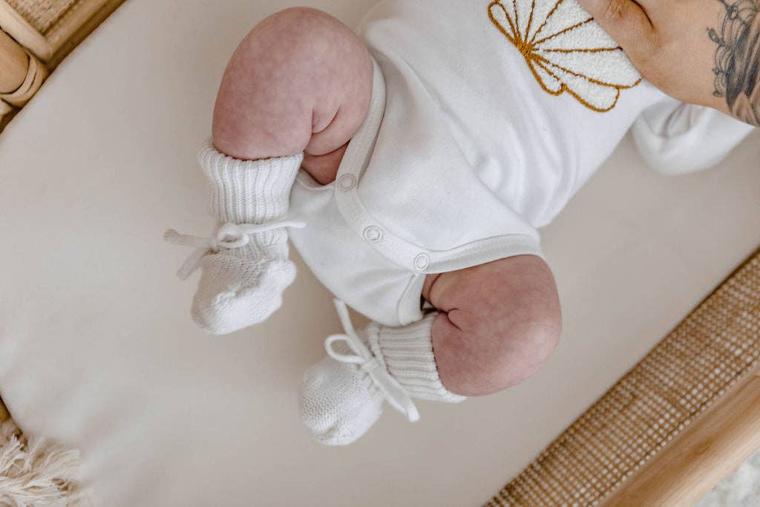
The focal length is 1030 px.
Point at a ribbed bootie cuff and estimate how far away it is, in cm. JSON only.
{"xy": [248, 186], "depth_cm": 53.3}
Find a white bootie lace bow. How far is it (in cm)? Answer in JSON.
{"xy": [221, 240], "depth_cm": 54.6}
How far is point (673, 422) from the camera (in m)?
0.593
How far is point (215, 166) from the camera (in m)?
0.530
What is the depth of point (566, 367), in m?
0.652
